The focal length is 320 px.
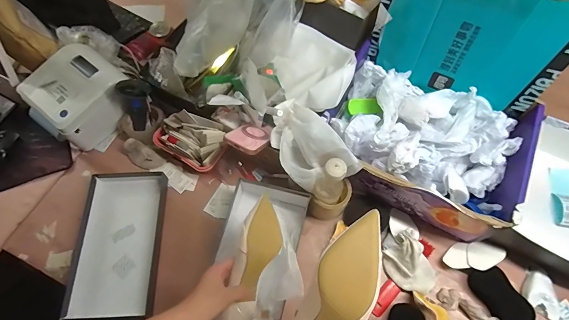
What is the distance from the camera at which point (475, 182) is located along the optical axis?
0.648m

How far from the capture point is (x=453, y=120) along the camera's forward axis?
0.691m

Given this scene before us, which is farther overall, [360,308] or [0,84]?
[0,84]

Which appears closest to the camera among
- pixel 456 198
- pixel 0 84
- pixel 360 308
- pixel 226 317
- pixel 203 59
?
pixel 360 308

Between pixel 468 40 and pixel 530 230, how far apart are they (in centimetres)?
47.3

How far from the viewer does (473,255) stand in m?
0.664

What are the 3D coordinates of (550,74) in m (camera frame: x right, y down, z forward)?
(0.505, -0.160, 0.625)

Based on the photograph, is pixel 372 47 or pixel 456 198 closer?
pixel 456 198

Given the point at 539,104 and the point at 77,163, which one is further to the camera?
the point at 77,163

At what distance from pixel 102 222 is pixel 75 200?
93 millimetres

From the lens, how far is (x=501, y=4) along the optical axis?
0.572 m

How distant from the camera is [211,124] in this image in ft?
2.354

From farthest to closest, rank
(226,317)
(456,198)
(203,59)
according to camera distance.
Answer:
(203,59) > (456,198) > (226,317)

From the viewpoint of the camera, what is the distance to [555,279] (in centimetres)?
65.5

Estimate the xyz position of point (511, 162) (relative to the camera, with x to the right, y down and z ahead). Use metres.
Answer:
(0.463, 0.006, 0.664)

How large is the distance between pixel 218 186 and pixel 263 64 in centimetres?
29.6

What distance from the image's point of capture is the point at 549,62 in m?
0.606

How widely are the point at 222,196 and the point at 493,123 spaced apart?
61.5cm

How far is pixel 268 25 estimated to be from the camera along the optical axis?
2.324ft

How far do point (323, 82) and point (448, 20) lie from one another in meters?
0.260

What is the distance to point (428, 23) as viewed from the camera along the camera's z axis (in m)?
0.659

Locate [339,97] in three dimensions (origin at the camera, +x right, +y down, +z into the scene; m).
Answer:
(0.109, -0.123, 0.653)

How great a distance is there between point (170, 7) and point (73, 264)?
806 millimetres
